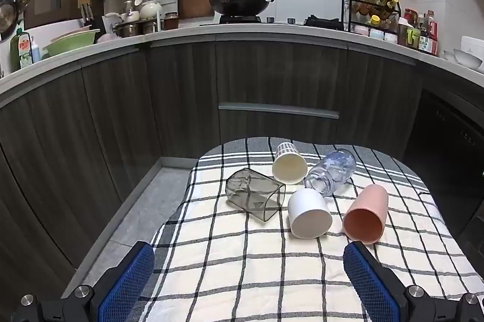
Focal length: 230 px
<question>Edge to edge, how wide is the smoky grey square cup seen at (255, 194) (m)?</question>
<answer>0.073</answer>
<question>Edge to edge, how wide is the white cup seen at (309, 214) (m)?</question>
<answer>0.063</answer>
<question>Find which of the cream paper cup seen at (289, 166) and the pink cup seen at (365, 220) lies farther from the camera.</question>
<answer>cream paper cup</answer>
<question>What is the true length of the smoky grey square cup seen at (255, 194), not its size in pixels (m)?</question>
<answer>0.107</answer>
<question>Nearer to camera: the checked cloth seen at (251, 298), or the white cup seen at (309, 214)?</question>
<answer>checked cloth</answer>
